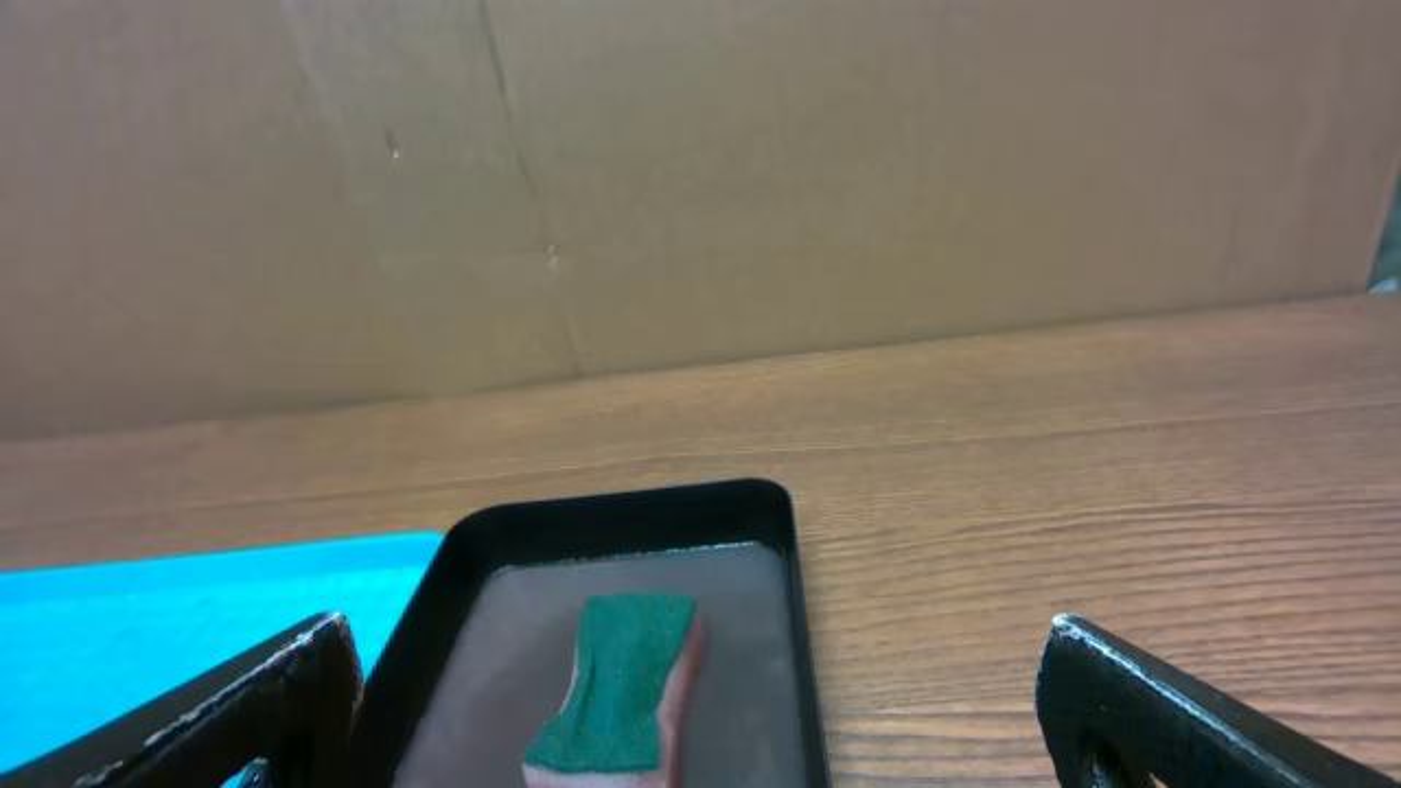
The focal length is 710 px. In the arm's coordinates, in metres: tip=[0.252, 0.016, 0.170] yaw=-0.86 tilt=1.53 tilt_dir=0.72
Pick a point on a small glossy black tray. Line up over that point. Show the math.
Small glossy black tray: pixel (624, 537)
Going straight down, the gripper lands: below the image
Offset right in the image ≈ -0.068 m
Offset up in the image ≈ 0.254 m
Image right, in the arm's axes = (cos(yaw), sin(yaw)) = (cos(-0.86), sin(-0.86)) = (0.652, -0.758)
Image up, in the arm's axes = (-sin(yaw), cos(yaw)) = (0.758, 0.652)
Move = offset right × image right + offset up × image up = -0.068 × (0.652, -0.758) + 0.254 × (0.758, 0.652) = (0.148, 0.217) m
Target = tip + move = (0.252, 0.016) + (0.148, 0.217) = (0.400, 0.233) m
Length of the move = √(0.148² + 0.217²) = 0.263 m
Already lined up (within 0.02 m)? 0.263 ≥ 0.02, so no
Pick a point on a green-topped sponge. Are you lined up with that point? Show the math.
Green-topped sponge: pixel (616, 679)
Going straight down, the gripper lands: below the image
Offset right in the image ≈ -0.057 m
Offset up in the image ≈ 0.138 m
Image right, in the arm's axes = (cos(yaw), sin(yaw)) = (cos(-0.86), sin(-0.86)) = (0.652, -0.758)
Image up, in the arm's axes = (-sin(yaw), cos(yaw)) = (0.758, 0.652)
Move = offset right × image right + offset up × image up = -0.057 × (0.652, -0.758) + 0.138 × (0.758, 0.652) = (0.067, 0.133) m
Target = tip + move = (0.252, 0.016) + (0.067, 0.133) = (0.319, 0.149) m
Length of the move = √(0.067² + 0.133²) = 0.149 m
Lined up (within 0.02 m)? 0.149 ≥ 0.02, so no
